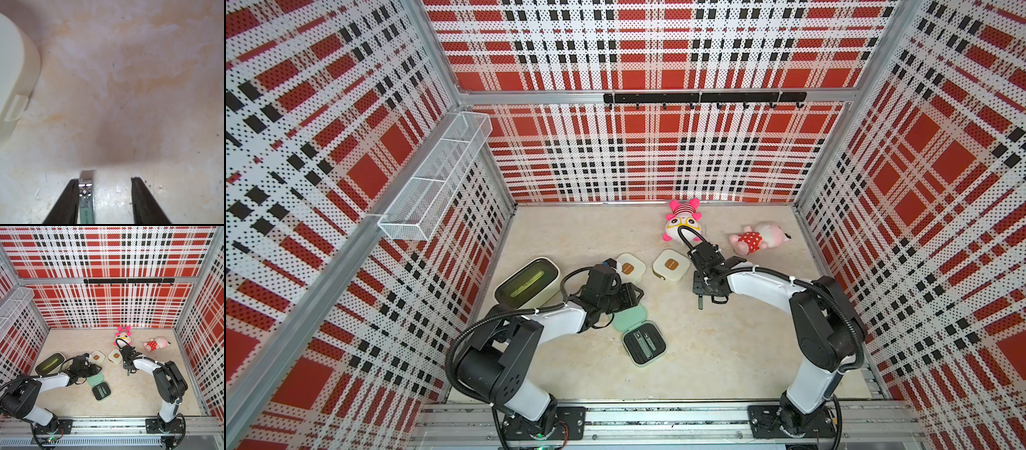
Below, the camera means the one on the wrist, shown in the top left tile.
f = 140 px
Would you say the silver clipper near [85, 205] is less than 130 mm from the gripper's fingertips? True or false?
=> true
